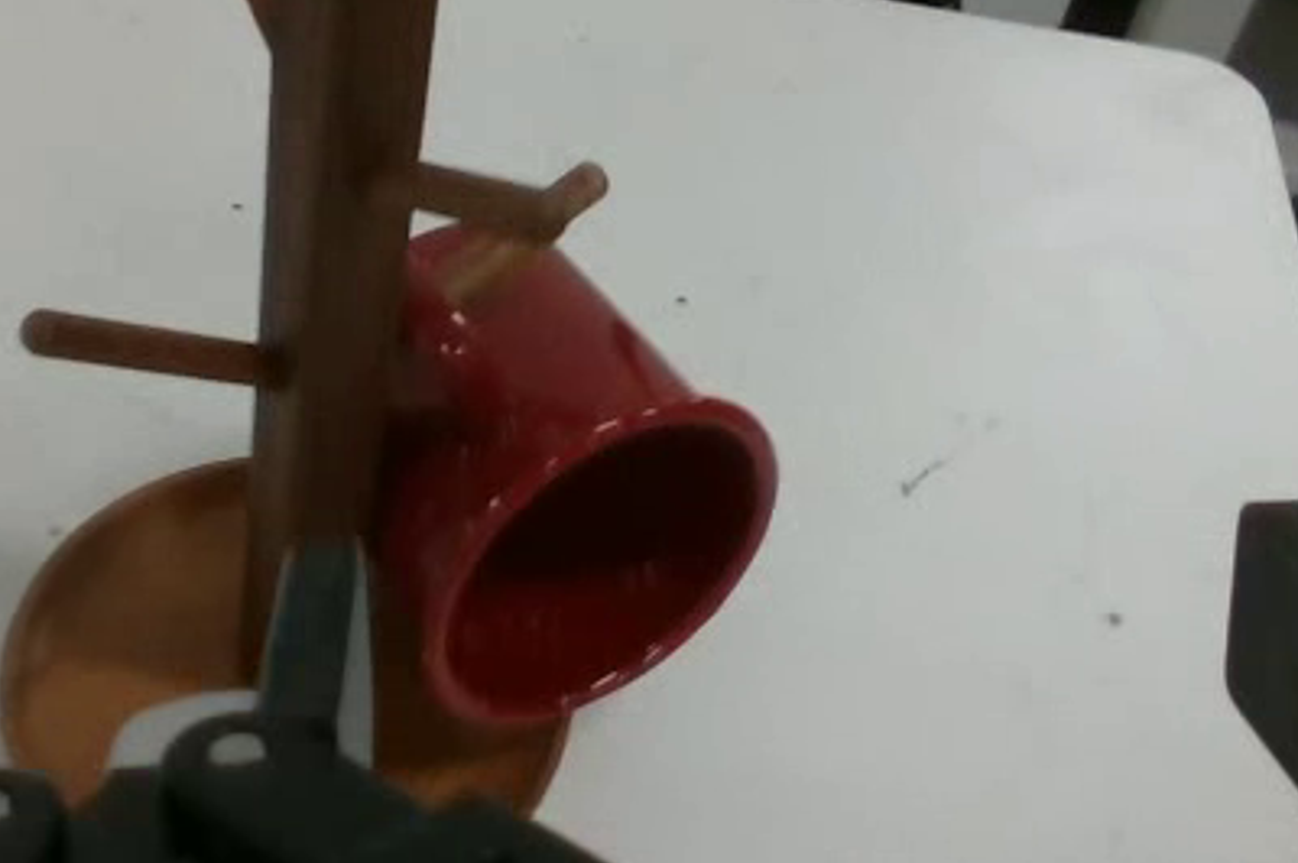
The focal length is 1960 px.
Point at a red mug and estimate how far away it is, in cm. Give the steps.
Position in the image: (595, 566)
Edge pixels: (551, 717), (601, 295)
Size in pixels = √((601 - 551)² + (717 - 295)²) = 425 px
Actual size ≈ 10.4 cm
Depth = focal length · actual size / size in pixels = 1960 · 10.4 / 425 = 48.0 cm
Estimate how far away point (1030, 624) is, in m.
0.575
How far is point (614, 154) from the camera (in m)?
0.700
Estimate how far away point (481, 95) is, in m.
0.714
